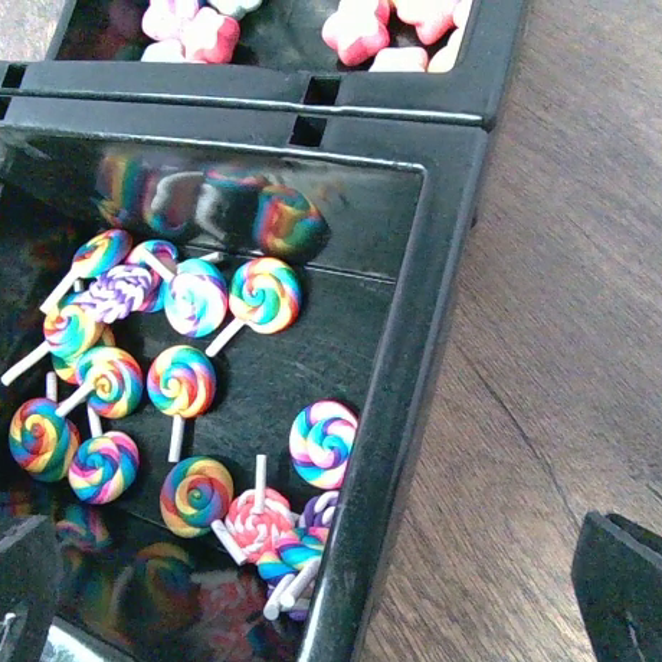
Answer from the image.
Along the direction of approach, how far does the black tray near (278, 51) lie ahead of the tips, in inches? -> 6.7 inches
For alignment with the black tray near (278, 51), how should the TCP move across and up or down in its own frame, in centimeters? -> 1.5 centimeters left; 8.3 centimeters up
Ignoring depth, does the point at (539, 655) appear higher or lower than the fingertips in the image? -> lower
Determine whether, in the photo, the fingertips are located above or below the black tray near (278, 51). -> below
